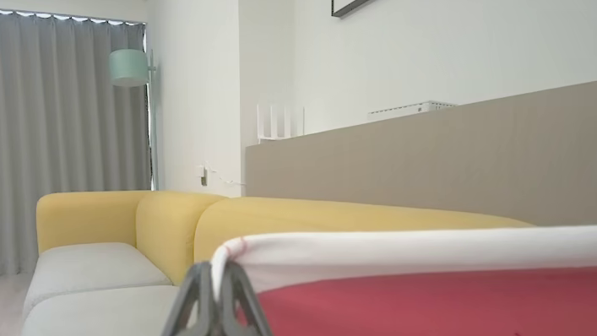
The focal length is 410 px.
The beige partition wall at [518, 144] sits 0.85 metres from the camera.
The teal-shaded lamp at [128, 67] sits 2.96 metres from the camera.
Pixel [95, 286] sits 1.35 metres from the camera.
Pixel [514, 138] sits 0.86 metres from the camera.
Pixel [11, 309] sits 2.06 metres from the camera.
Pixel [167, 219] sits 1.77 metres from the camera.
